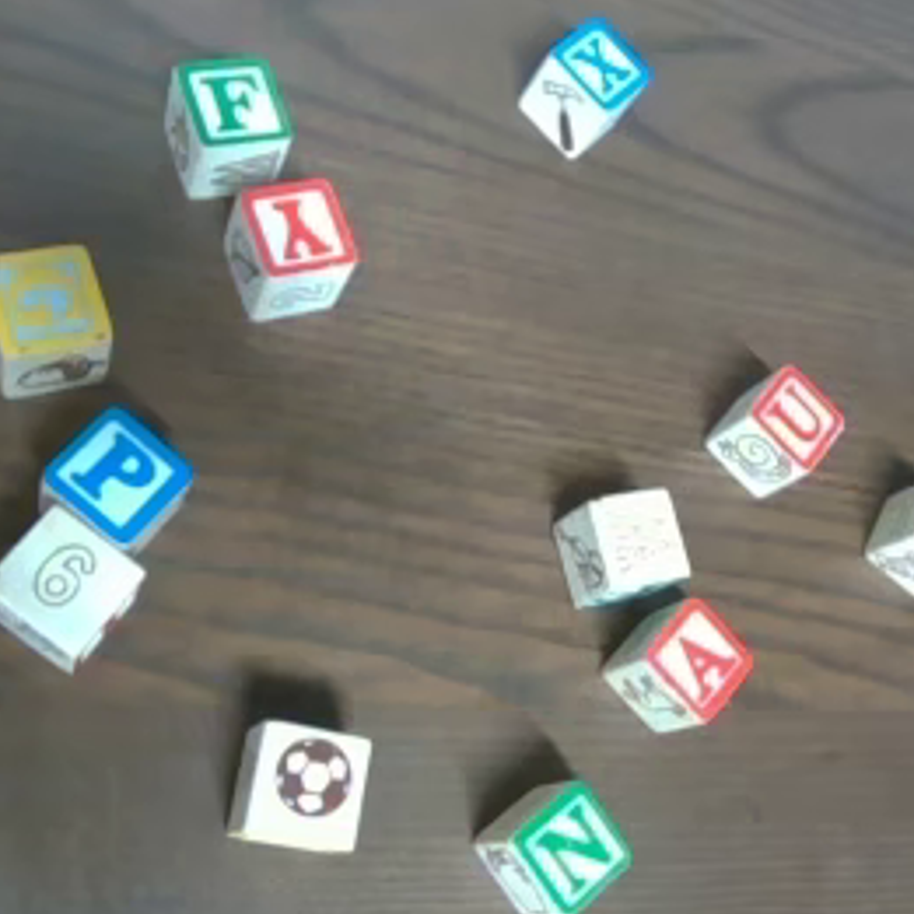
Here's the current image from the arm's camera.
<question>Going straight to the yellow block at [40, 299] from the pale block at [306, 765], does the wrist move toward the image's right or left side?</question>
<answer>left</answer>
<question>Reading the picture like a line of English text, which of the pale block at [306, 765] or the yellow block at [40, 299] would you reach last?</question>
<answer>the pale block</answer>
